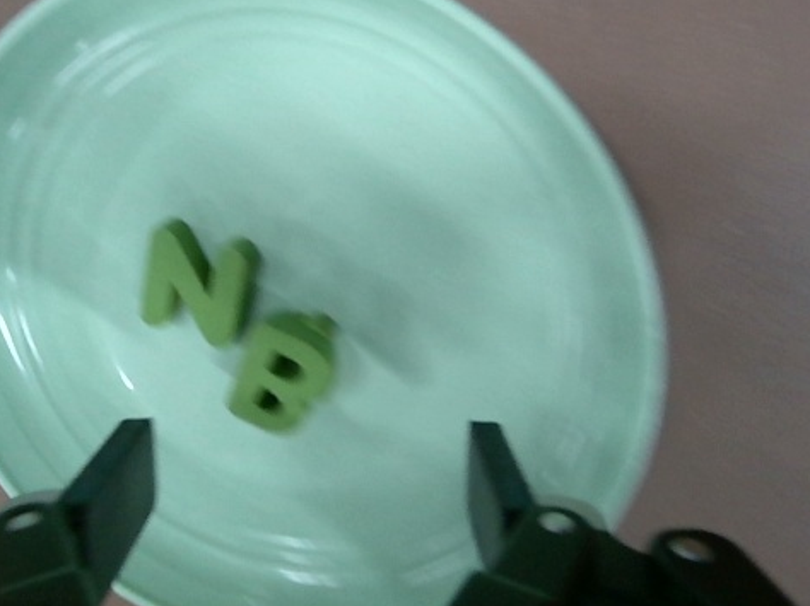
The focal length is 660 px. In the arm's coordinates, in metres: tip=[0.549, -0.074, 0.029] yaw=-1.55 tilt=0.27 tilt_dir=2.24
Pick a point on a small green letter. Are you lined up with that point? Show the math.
Small green letter: pixel (286, 372)
Going straight down, the gripper lands at: (340, 400)
Error right in the image ≈ -0.011 m
Error up in the image ≈ 0.017 m
Image right, in the arm's axes = (cos(yaw), sin(yaw)) = (cos(-1.55), sin(-1.55)) = (0.021, -1.000)
Image up, in the arm's axes = (-sin(yaw), cos(yaw)) = (1.000, 0.021)
Move = error right * image right + error up * image up = -0.011 * (0.021, -1.000) + 0.017 * (1.000, 0.021) = (0.017, 0.011) m
Goal = tip + move = (0.549, -0.074) + (0.017, 0.011) = (0.566, -0.063) m
Length of the move = sqrt(0.017^2 + 0.011^2) = 0.02025 m
Lined up (within 0.02 m)? 0.02025 >= 0.02, so no
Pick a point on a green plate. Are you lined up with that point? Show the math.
Green plate: pixel (286, 96)
Going straight down, the gripper lands at: (340, 400)
Error right in the image ≈ -0.012 m
Error up in the image ≈ 0.089 m
Image right, in the arm's axes = (cos(yaw), sin(yaw)) = (cos(-1.55), sin(-1.55)) = (0.021, -1.000)
Image up, in the arm's axes = (-sin(yaw), cos(yaw)) = (1.000, 0.021)
Move = error right * image right + error up * image up = -0.012 * (0.021, -1.000) + 0.089 * (1.000, 0.021) = (0.089, 0.014) m
Goal = tip + move = (0.549, -0.074) + (0.089, 0.014) = (0.638, -0.060) m
Length of the move = sqrt(0.089^2 + 0.014^2) = 0.090 m
Lined up (within 0.02 m)? 0.090 >= 0.02, so no
